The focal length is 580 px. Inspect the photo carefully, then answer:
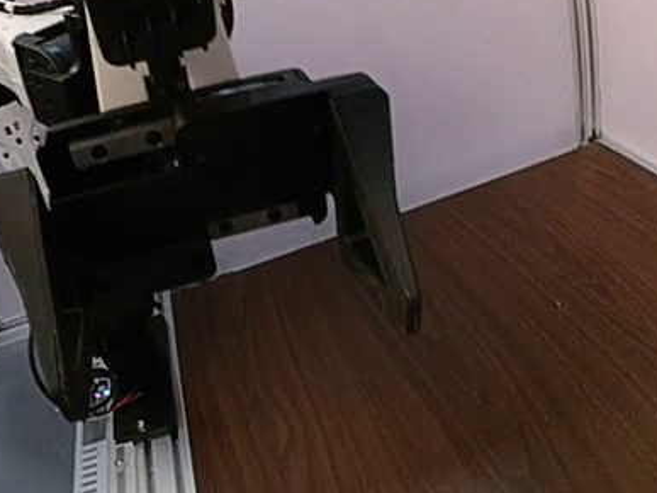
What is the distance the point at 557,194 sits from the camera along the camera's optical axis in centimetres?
76.3

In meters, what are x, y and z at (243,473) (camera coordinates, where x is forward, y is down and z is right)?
(0.497, 0.208, -0.075)

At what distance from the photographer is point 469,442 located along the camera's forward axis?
47.7cm

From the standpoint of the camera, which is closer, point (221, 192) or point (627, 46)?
point (221, 192)

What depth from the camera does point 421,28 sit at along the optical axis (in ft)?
2.447

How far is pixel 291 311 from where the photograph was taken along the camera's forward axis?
0.676 meters

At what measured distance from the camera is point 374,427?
1.689ft

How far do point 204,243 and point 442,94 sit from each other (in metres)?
0.662

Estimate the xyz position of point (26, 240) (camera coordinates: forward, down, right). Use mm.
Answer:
(147, -1, -85)

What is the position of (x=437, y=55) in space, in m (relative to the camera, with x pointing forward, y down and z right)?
(0.772, -0.266, 0.155)

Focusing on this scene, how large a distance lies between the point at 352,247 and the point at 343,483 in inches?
13.33

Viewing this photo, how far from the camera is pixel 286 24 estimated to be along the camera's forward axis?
0.684 m

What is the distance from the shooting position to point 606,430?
0.448m

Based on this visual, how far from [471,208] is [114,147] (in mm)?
652

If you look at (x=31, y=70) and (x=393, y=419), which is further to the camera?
(x=393, y=419)

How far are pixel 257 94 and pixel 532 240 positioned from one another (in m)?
0.576

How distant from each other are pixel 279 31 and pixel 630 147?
0.571m

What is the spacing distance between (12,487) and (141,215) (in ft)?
1.604

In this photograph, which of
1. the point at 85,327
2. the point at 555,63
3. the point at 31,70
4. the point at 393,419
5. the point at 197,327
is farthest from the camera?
the point at 555,63

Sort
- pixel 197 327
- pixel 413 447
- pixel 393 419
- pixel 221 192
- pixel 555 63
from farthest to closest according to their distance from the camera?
pixel 555 63 → pixel 197 327 → pixel 393 419 → pixel 413 447 → pixel 221 192

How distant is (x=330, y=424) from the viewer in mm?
528

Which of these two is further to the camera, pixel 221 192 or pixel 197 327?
pixel 197 327

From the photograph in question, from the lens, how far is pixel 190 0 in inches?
5.75
